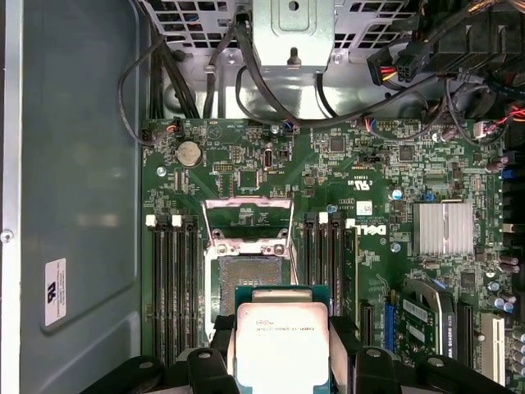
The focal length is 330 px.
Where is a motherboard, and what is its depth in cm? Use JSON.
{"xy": [392, 223], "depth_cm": 26.9}
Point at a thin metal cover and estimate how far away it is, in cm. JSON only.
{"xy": [281, 341], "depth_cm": 14.5}
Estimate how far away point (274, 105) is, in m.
0.224
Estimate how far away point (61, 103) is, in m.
0.161
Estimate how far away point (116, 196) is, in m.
0.227
